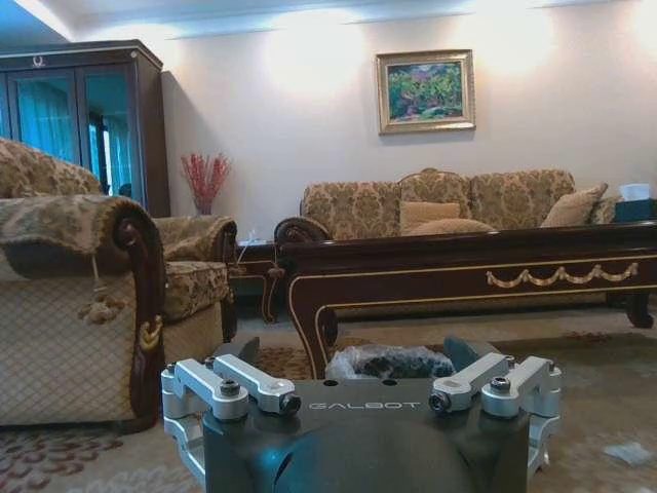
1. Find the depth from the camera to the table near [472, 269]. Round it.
124 cm
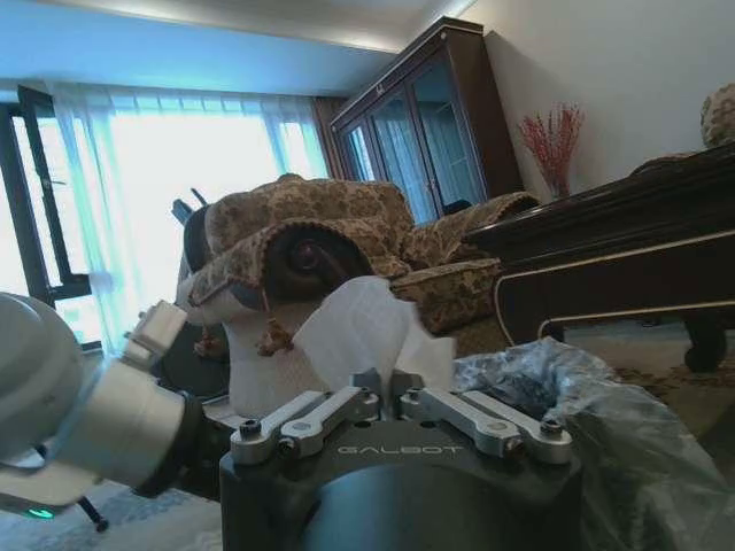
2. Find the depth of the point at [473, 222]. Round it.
175 cm
